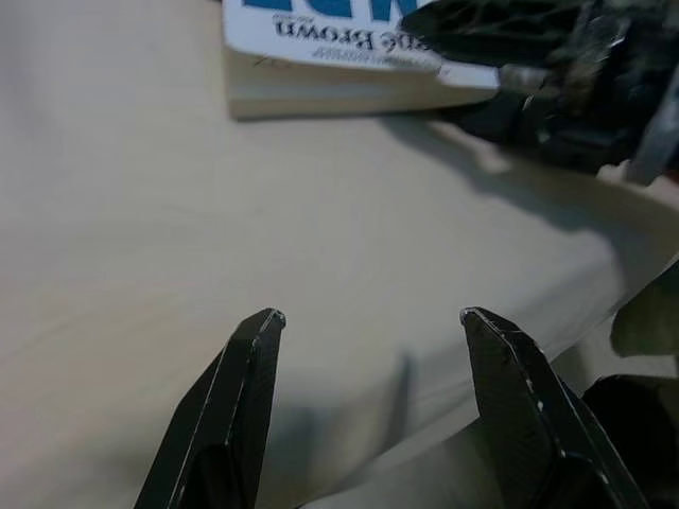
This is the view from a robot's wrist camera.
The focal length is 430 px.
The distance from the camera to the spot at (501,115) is 228 millimeters.
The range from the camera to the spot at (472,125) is 239 millimeters.
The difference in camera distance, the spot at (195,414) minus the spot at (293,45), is -112 millimeters.
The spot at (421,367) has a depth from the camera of 159 millimeters.
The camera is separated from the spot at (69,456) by 107 millimeters.
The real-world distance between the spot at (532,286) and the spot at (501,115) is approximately 96 millimeters.
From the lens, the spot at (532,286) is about 192 millimeters away.
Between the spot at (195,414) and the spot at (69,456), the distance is 62 millimeters.
